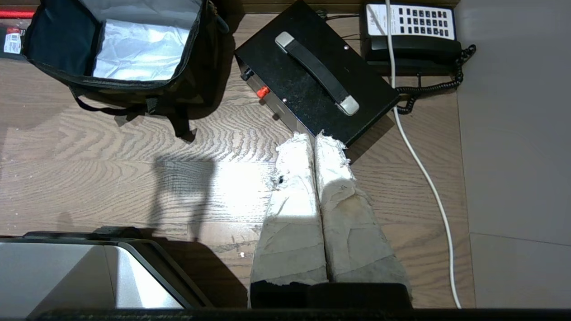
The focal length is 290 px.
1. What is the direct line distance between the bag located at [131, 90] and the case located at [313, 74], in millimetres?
327
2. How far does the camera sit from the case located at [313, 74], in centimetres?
52.2
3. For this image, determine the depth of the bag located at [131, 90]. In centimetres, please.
52.5
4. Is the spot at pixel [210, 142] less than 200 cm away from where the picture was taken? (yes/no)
Yes
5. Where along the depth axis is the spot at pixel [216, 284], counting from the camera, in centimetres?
61.6
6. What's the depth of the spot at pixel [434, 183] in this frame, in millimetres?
640
